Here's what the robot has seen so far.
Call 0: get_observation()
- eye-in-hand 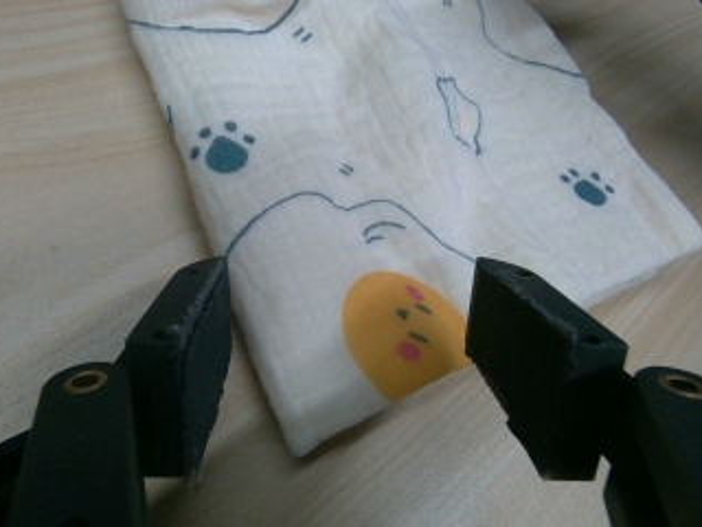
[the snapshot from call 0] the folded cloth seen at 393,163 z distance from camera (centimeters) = 13.3
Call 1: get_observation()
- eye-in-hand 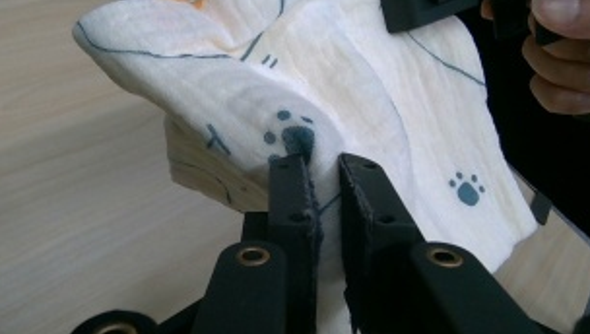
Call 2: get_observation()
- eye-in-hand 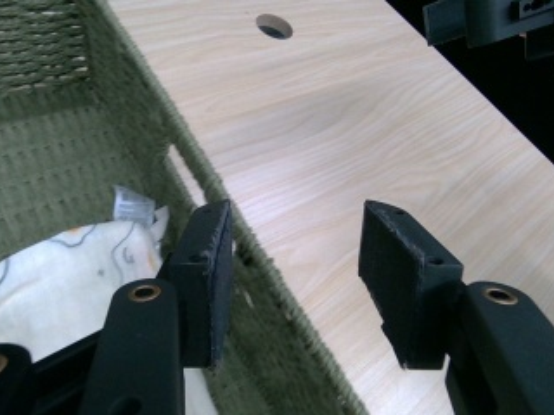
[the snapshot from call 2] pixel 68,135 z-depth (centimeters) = 30.1
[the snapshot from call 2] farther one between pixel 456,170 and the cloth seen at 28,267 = pixel 456,170
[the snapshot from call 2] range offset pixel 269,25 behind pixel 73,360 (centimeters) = 43.8
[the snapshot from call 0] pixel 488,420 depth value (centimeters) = 12.4
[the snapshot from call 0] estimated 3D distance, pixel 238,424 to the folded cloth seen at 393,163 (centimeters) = 7.9
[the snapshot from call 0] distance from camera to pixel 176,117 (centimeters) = 11.9
